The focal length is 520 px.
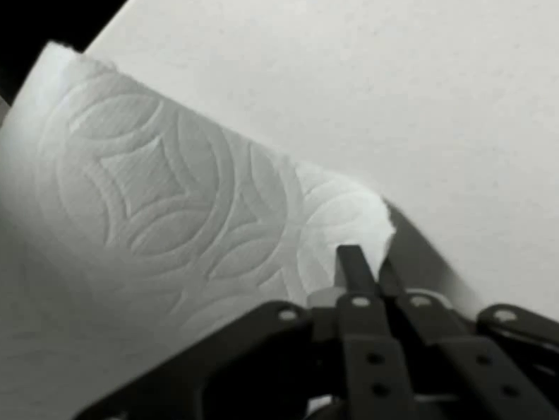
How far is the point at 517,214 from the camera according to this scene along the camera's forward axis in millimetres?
167

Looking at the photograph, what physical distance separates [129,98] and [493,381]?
0.141m

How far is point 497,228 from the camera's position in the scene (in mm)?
169

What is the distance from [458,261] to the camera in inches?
6.82

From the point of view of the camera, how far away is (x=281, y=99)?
0.171 m

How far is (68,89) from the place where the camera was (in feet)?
0.584

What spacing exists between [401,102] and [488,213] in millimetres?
45

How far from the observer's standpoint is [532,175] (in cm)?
16.4

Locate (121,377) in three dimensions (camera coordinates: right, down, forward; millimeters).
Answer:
(-59, 62, 189)

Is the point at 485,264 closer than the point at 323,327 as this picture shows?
No

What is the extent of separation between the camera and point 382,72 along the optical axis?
0.540 ft

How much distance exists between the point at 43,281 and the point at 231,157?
8.5 cm

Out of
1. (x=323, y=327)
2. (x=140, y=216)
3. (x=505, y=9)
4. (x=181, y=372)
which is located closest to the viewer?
(x=181, y=372)

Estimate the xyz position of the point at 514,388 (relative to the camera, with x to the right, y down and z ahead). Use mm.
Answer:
(41, 31, 90)

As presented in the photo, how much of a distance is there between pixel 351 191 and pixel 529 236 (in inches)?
2.28

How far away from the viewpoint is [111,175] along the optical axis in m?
0.178

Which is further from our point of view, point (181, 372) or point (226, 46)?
point (226, 46)

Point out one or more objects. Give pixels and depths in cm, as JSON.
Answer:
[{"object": "paper towel", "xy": [147, 182], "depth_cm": 17.8}, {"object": "white countertop", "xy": [529, 111], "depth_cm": 16.0}]
